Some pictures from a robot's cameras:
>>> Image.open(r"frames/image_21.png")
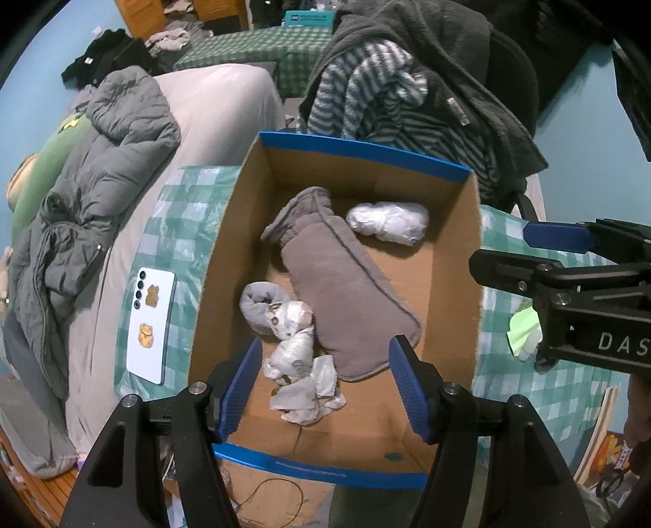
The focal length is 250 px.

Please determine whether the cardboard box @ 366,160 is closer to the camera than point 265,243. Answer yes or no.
Yes.
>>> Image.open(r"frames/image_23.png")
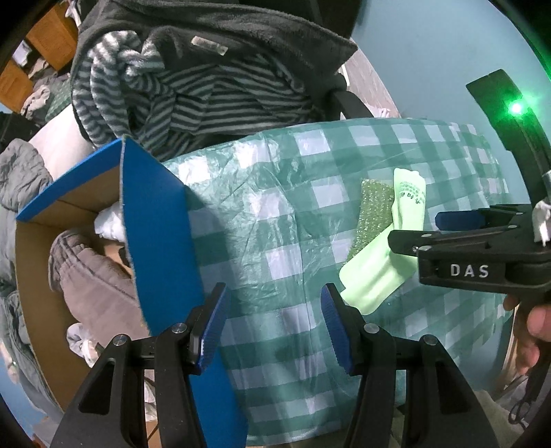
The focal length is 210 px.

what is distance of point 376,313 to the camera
It's roughly 7.8 in from the lens.
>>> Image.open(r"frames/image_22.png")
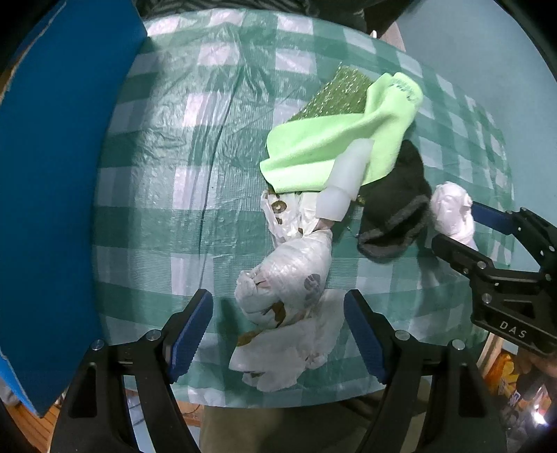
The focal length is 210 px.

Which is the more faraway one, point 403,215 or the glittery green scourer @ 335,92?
The glittery green scourer @ 335,92 is more distant.
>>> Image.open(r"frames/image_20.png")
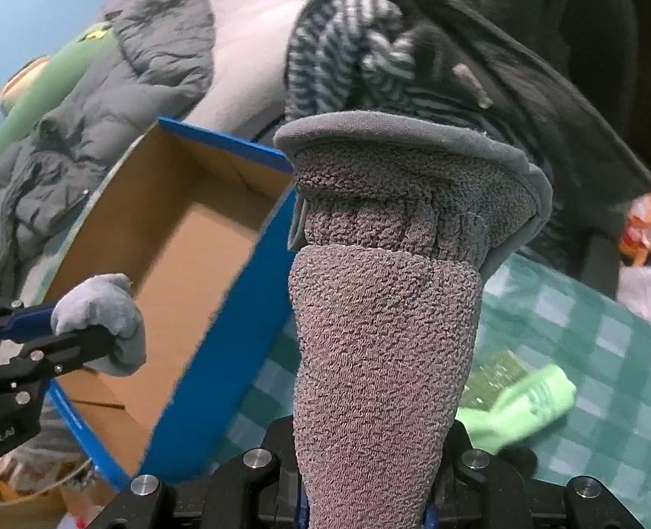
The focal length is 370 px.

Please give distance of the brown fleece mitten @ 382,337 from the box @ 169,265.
It comes to 15.9 in.
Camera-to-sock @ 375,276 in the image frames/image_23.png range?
7.0 in, roughly.
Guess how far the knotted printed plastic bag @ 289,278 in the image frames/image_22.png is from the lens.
Depth: 4.0 in.
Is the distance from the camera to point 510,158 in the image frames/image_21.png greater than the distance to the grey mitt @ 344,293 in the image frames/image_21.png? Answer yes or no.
Yes.
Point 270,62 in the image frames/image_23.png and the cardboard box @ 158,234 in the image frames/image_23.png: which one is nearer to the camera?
It's the cardboard box @ 158,234 in the image frames/image_23.png.
